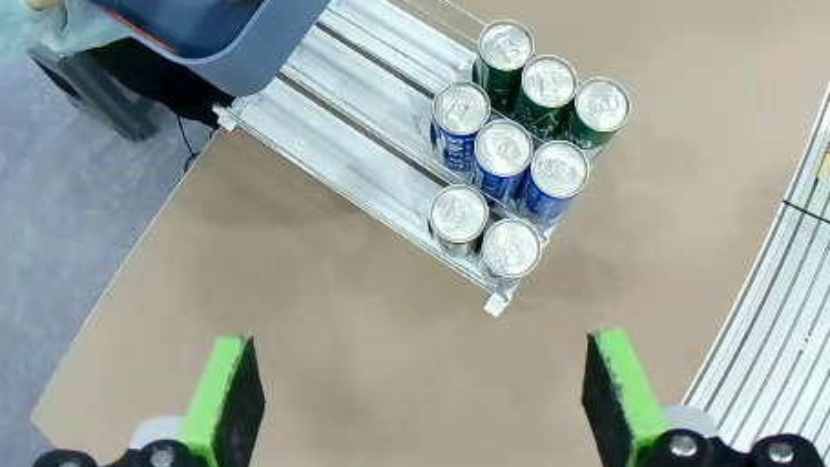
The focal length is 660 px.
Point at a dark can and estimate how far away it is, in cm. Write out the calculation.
Position in the image: (549, 77)
Edge pixels: (518, 91), (570, 102)
Size in pixels = sqrt((570 - 518)^2 + (102 - 91)^2) = 53 px
Physical size: about 4.8 cm
Distance = focal length * physical size / size in pixels = 660 * 4.8 / 53 = 59.8 cm
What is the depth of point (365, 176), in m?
0.705
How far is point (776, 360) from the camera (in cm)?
75.8
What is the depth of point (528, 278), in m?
0.674
